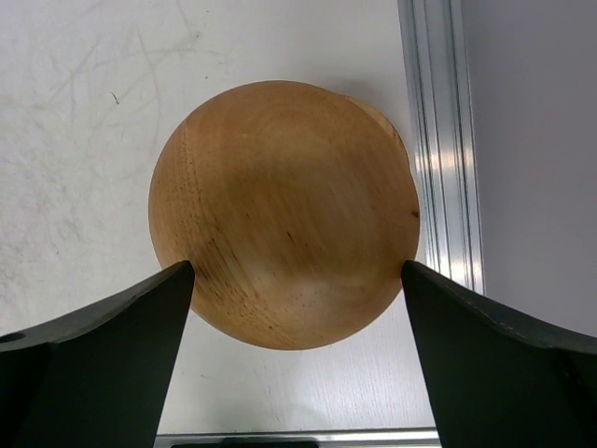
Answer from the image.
Prompt: Does the spot at pixel (x=136, y=107) lie beyond 0.2 m of the camera? Write 1 for yes and 0 for no.
Response: 1

Prompt: Depth estimate for the spot at pixel (x=284, y=149), please. Roughly is fine.
Response: around 0.13 m

Prompt: What's the camera's distance to the spot at pixel (x=583, y=119)? Roughly is fine.
Response: around 0.31 m

Prompt: Looking at this photo, what's the depth of the spot at pixel (x=380, y=26)? Roughly is fine.
Response: around 0.33 m

Prompt: Under 0.69 m from the camera, the spot at pixel (x=194, y=389)? Write 1 for yes and 0 for no.
Response: 1

Prompt: In this picture, how far from the camera is the spot at pixel (x=126, y=314)? Roughly is fine.
Response: around 0.09 m

